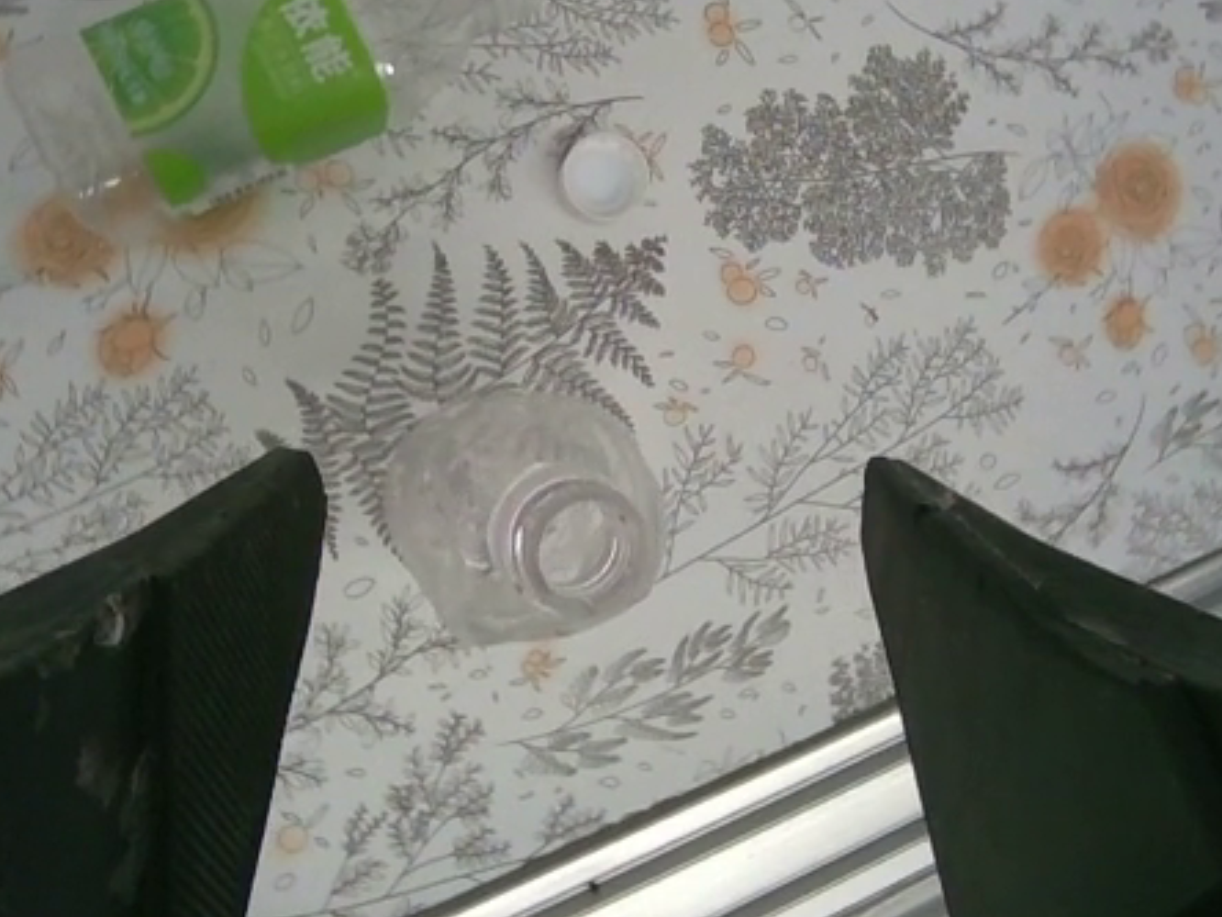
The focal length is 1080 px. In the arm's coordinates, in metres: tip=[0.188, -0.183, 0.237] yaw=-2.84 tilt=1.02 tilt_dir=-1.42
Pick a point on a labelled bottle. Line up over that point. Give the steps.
Labelled bottle: pixel (158, 108)
Where the gripper would land: (431, 479)
Error right in the picture ~ -0.085 m
Error up in the picture ~ 0.103 m
Picture right, in the arm's axes = (cos(yaw), sin(yaw)) = (cos(-2.84), sin(-2.84)) = (-0.955, -0.297)
Picture up, in the arm's axes = (-sin(yaw), cos(yaw)) = (0.297, -0.955)
Move = error right * picture right + error up * picture up = -0.085 * (-0.955, -0.297) + 0.103 * (0.297, -0.955) = (0.112, -0.073) m
New position = tip + move = (0.188, -0.183) + (0.112, -0.073) = (0.300, -0.256) m
Length of the move = sqrt(0.112**2 + (-0.073)**2) = 0.134 m
Lined up to begin with (within 0.02 m)? 0.134 >= 0.02, so no
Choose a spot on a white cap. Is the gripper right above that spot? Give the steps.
White cap: pixel (604, 177)
Where the gripper would land: (431, 479)
Error right in the picture ~ 0.057 m
Error up in the picture ~ 0.106 m
Picture right, in the arm's axes = (cos(yaw), sin(yaw)) = (cos(-2.84), sin(-2.84)) = (-0.955, -0.297)
Picture up, in the arm's axes = (-sin(yaw), cos(yaw)) = (0.297, -0.955)
Move = error right * picture right + error up * picture up = 0.057 * (-0.955, -0.297) + 0.106 * (0.297, -0.955) = (-0.023, -0.118) m
New position = tip + move = (0.188, -0.183) + (-0.023, -0.118) = (0.165, -0.301) m
Length of the move = sqrt((-0.023)**2 + (-0.118)**2) = 0.120 m
Lined up (within 0.02 m)? 0.120 >= 0.02, so no
